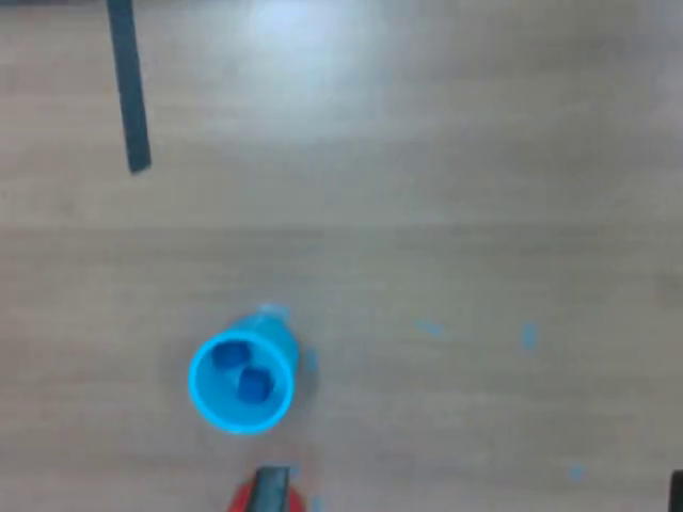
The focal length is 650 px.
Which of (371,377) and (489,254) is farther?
(371,377)

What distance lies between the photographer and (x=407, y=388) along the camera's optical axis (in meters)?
0.664

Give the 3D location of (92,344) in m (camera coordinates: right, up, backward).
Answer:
(-0.261, -0.091, -0.692)

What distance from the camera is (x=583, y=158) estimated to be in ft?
1.922

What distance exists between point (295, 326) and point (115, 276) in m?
0.190

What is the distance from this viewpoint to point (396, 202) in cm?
61.5

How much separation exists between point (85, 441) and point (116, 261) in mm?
213

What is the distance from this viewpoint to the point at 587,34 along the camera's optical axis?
559 mm

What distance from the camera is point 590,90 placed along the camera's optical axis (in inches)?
22.45

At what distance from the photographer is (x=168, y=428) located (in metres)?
0.708

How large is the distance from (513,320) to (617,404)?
132 mm

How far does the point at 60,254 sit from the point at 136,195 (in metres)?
0.105

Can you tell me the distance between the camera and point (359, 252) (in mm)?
632

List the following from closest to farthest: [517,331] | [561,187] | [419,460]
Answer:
1. [561,187]
2. [517,331]
3. [419,460]

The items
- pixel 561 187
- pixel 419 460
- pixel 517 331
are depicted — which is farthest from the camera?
pixel 419 460

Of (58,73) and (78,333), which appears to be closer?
(58,73)

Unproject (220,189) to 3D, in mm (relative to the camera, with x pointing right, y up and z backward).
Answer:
(-116, 67, -632)

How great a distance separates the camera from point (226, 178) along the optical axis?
629 millimetres

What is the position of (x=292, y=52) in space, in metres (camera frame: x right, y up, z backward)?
(-0.043, 0.185, -0.591)

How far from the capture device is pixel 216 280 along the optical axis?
657mm

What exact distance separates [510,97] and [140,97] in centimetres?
34.1

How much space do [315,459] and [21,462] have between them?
33.4 centimetres

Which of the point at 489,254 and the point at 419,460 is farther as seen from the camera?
the point at 419,460
